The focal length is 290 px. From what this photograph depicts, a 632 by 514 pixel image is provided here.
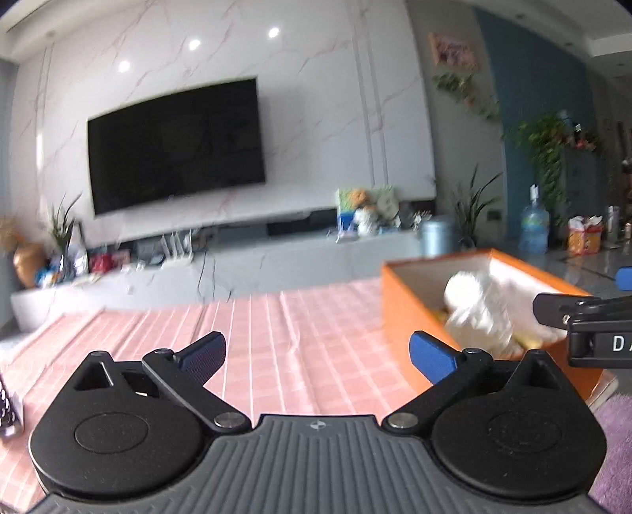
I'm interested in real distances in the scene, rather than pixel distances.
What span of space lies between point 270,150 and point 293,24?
980 millimetres

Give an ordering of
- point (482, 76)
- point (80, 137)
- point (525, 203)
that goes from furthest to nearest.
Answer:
point (525, 203) → point (482, 76) → point (80, 137)

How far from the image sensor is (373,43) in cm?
167.9

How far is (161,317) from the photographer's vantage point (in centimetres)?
62.5

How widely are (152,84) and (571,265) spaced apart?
3.361 m

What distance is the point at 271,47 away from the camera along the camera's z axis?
1.587m

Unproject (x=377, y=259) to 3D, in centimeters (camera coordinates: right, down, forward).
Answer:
(36.1, -2.7, 178.7)

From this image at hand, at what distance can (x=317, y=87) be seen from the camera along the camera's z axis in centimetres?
171.3

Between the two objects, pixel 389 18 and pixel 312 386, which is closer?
pixel 312 386

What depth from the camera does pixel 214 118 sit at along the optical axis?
1.557 meters

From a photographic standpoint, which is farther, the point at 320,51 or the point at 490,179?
the point at 490,179

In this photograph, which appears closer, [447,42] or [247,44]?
[247,44]

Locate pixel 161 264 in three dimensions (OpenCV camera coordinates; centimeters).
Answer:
(-97.4, 0.0, 165.1)

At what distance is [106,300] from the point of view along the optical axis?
1.524 m

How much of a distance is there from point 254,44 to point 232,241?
1.377 metres

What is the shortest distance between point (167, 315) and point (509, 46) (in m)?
3.340

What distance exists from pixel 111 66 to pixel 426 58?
238.6 centimetres

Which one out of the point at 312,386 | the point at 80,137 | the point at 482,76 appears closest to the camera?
the point at 312,386

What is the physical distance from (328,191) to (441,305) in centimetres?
151.1

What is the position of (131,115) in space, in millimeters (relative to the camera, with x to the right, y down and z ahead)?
(-1197, -955, 1437)

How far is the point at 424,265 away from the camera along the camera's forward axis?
0.468 metres

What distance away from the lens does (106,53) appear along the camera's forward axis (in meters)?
1.322

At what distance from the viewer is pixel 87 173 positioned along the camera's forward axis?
153.8cm
